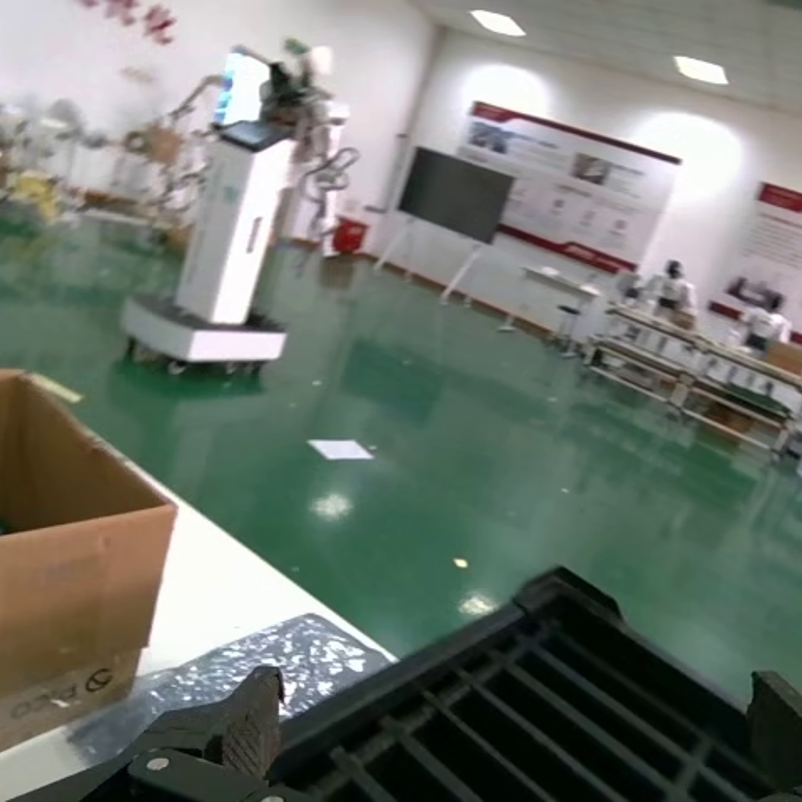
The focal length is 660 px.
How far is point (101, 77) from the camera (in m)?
6.669
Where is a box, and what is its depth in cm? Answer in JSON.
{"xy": [47, 602], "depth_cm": 38.9}
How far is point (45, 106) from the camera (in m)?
6.371
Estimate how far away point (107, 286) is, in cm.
423.8
